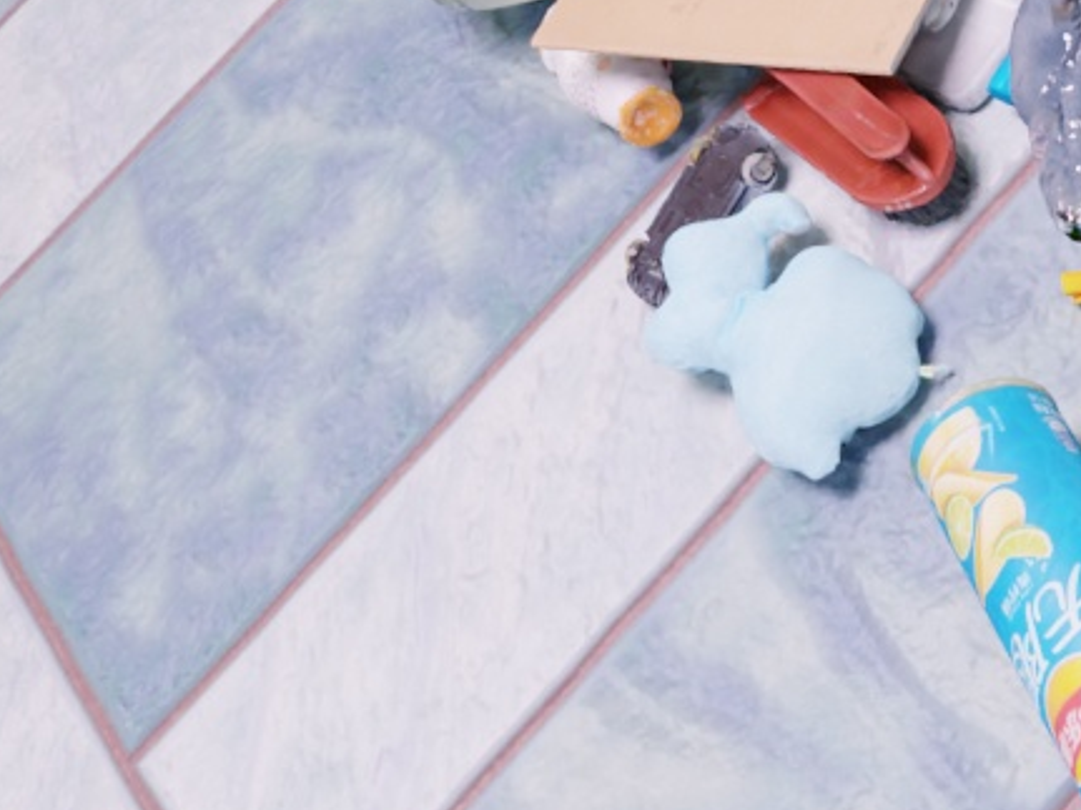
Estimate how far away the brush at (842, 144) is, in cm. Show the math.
Edges: (769, 72), (937, 202)
Actual size across the view ≈ 10.4 cm
Size in the image = √((937 - 769)² + (202 - 72)²) = 212 px
Focal length ≈ 2300 px
Distance = focal length · actual size / size in the image = 2300 · 10.4 / 212 = 112.8 cm
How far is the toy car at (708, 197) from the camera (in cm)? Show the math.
Edges: (627, 285), (772, 144)
Actual size across the view ≈ 10.3 cm
Size in the image = √((772 - 627)² + (285 - 144)²) = 202 px
Distance = focal length · actual size / size in the image = 2300 · 10.3 / 202 = 117.3 cm
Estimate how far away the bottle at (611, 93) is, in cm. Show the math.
Edges: (540, 50), (678, 126)
Actual size across the view ≈ 8.6 cm
Size in the image = √((678 - 540)² + (126 - 50)²) = 158 px
Distance = focal length · actual size / size in the image = 2300 · 8.6 / 158 = 125.2 cm
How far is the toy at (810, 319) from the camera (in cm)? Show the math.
Edges: (682, 226), (886, 423)
Actual size across the view ≈ 13.3 cm
Size in the image = √((886 - 682)² + (423 - 226)²) = 284 px
Distance = focal length · actual size / size in the image = 2300 · 13.3 / 284 = 107.7 cm
